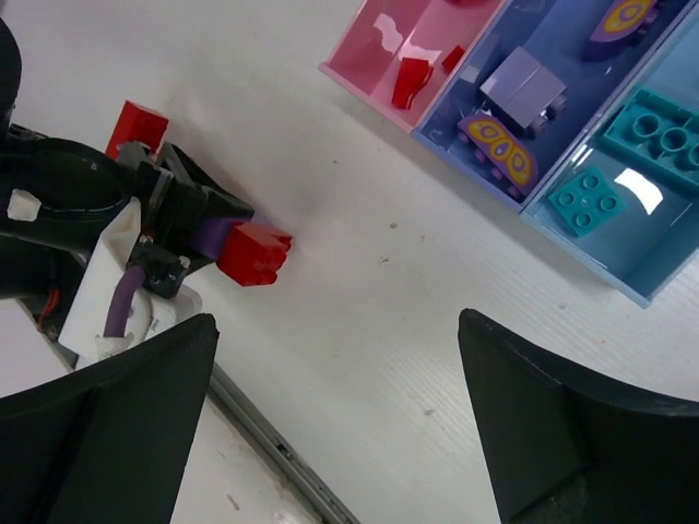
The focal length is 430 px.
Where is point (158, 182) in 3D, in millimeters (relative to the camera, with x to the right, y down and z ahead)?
(-97, -42, 217)

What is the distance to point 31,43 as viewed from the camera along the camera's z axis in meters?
0.48

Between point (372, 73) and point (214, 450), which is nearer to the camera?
point (372, 73)

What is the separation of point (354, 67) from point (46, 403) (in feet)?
0.88

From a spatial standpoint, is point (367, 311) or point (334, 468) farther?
point (334, 468)

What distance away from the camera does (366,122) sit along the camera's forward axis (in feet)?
1.08

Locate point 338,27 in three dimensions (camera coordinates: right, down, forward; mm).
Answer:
(-11, -185, 334)

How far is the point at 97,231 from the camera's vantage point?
22.4 cm

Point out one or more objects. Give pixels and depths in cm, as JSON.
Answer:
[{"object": "light blue bin", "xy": [612, 257], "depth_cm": 26.9}, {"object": "pink bin", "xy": [377, 82], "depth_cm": 31.9}, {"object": "purple-blue bin", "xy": [464, 126], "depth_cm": 26.9}]

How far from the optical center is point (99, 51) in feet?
1.44

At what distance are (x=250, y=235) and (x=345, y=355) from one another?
0.12 meters

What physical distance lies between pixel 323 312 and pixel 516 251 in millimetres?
156

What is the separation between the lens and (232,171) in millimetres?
383

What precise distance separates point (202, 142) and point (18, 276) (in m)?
0.24

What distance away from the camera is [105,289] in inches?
6.92

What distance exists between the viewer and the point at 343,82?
25.5 centimetres

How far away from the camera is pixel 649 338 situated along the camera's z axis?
0.27 meters

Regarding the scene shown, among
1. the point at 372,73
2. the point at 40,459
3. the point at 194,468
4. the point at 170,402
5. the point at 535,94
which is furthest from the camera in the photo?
the point at 194,468
